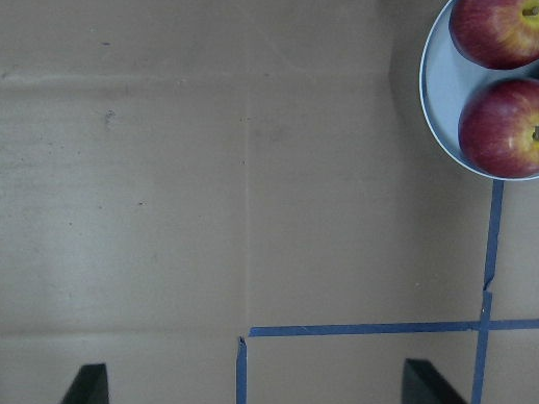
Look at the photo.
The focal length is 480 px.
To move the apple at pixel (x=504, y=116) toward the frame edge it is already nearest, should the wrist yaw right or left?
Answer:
left
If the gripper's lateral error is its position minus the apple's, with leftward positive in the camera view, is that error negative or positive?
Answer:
positive
